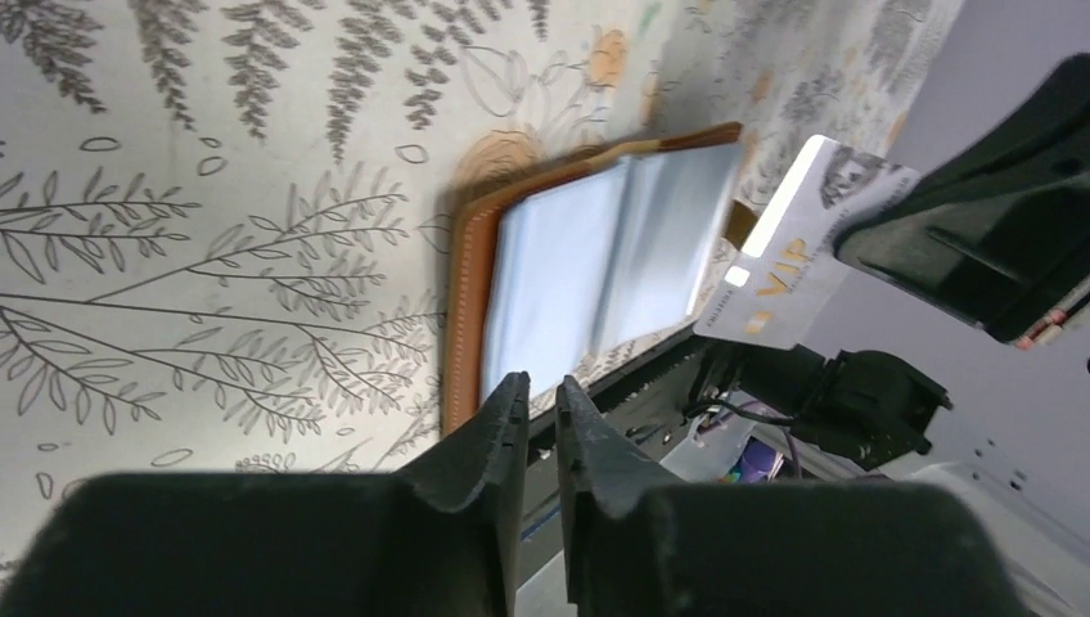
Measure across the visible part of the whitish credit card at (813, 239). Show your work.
Real size: about 8.4 cm
Opposite edges: (749, 343), (867, 153)
Size in the image = sqrt((867 - 749)^2 + (343 - 153)^2) = 224 px
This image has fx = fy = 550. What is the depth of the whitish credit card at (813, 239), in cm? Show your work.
Distance = focal length * real size / size in the image = 550 * 8.4 / 224 = 20.6 cm
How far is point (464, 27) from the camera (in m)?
0.130
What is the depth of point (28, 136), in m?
0.082
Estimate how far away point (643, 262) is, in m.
0.236
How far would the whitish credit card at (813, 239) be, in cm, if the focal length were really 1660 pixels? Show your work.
Distance = focal length * real size / size in the image = 1660 * 8.4 / 224 = 62.2 cm
